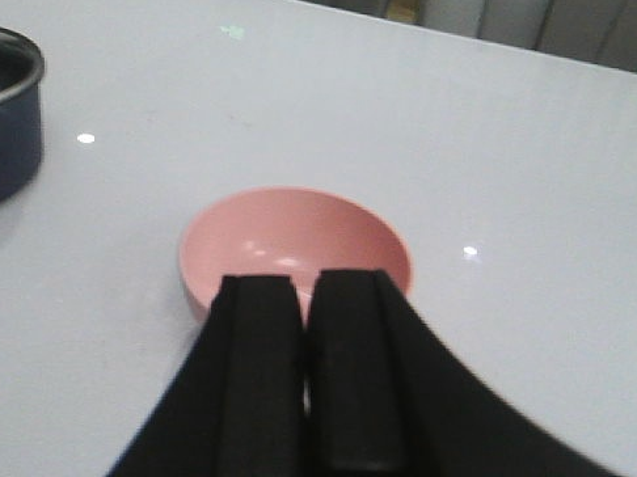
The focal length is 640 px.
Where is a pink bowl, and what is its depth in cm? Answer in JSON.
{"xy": [298, 233], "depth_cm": 42.3}
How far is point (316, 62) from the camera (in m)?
0.762
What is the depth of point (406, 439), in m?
0.078
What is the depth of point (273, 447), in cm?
7.5
